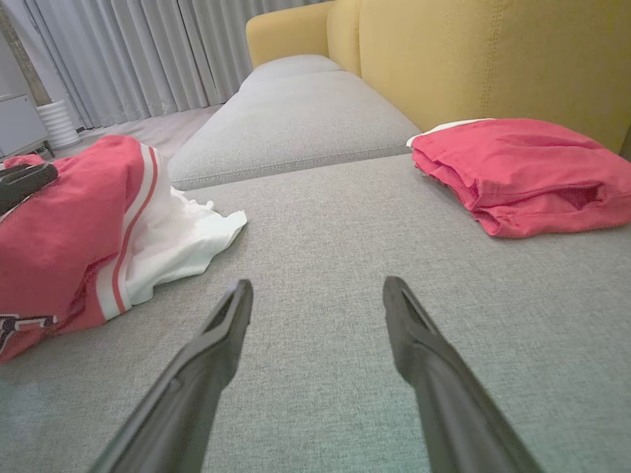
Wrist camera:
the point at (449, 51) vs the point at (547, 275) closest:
the point at (547, 275)
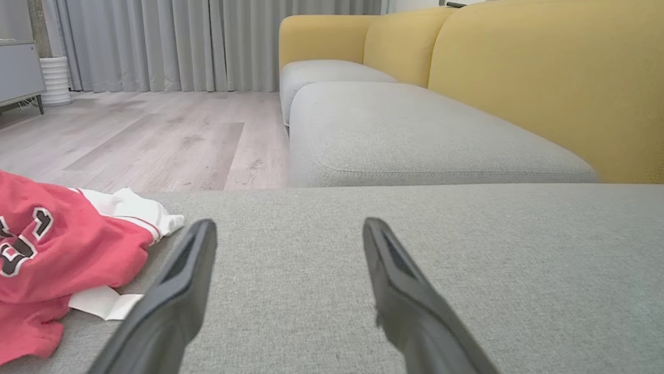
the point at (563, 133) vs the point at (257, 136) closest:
the point at (563, 133)
